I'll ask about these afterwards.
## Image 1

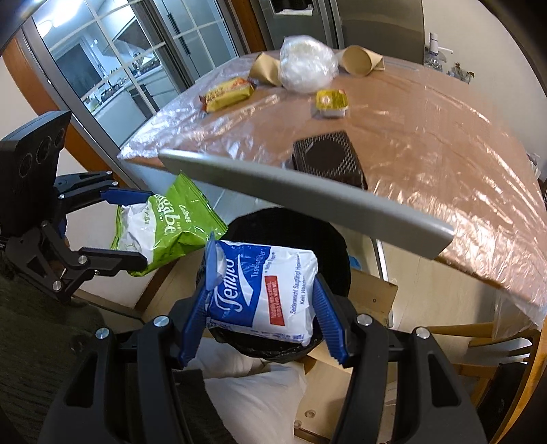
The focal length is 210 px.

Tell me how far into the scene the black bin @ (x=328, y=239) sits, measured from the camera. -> Approx. 308 millimeters.
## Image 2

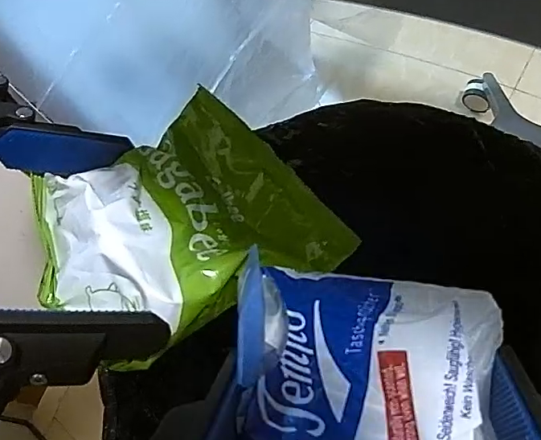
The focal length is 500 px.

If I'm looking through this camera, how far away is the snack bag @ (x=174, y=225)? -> Approx. 159 millimeters.
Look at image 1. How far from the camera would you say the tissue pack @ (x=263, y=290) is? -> Approx. 99 millimeters.
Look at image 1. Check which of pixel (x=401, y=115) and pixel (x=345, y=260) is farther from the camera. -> Pixel (x=345, y=260).
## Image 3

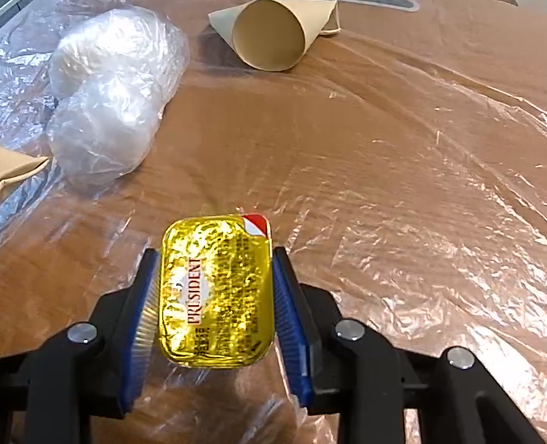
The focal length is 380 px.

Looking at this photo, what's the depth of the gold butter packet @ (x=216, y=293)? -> Approx. 112 millimeters.
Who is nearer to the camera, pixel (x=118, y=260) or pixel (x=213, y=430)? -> Pixel (x=213, y=430).
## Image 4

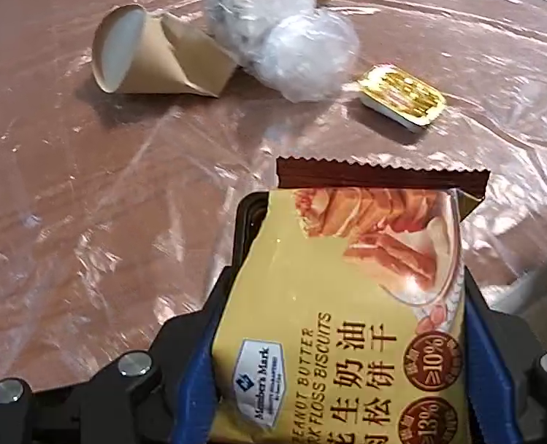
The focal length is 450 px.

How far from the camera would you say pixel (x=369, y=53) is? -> Approx. 292 millimeters.
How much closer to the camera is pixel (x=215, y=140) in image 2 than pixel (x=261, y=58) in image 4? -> 54 millimeters.
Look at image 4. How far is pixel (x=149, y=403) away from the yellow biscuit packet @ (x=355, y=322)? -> Approx. 46 millimeters.
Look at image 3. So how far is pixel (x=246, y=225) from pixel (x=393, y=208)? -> Approx. 93 millimeters.
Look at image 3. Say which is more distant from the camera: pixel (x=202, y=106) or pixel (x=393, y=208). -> Pixel (x=202, y=106).
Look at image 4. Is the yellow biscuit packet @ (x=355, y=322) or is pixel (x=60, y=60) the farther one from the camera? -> Pixel (x=60, y=60).
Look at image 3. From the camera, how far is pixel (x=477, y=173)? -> Approx. 191 millimeters.
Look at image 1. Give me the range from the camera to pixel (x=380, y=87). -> Approx. 212 millimeters.
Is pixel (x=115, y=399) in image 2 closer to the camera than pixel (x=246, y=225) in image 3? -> No.
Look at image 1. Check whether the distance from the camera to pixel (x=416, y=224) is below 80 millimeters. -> No.
